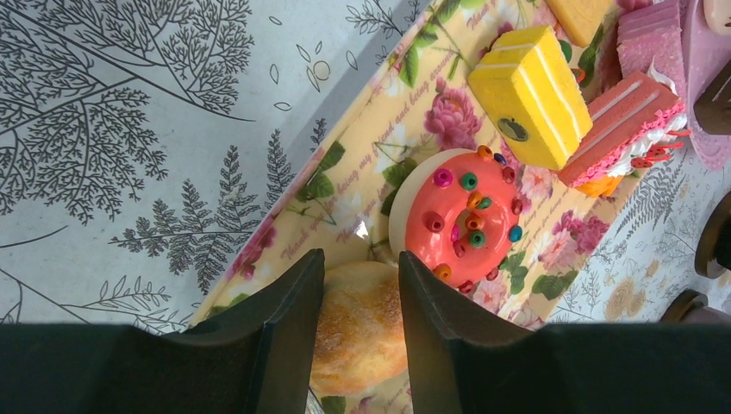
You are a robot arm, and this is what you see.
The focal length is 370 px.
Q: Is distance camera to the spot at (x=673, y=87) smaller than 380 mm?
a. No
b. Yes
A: b. Yes
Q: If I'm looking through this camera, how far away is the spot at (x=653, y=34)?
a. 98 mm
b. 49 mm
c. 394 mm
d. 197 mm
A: d. 197 mm
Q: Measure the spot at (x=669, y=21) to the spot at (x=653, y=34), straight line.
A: 10 mm.
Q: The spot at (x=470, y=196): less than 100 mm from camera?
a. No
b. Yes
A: a. No
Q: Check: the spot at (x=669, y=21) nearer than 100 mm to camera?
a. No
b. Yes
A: a. No
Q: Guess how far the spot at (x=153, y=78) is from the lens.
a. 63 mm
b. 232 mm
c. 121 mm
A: c. 121 mm
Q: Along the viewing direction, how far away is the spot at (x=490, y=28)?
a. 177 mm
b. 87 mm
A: a. 177 mm
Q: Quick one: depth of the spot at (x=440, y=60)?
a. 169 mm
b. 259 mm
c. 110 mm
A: a. 169 mm
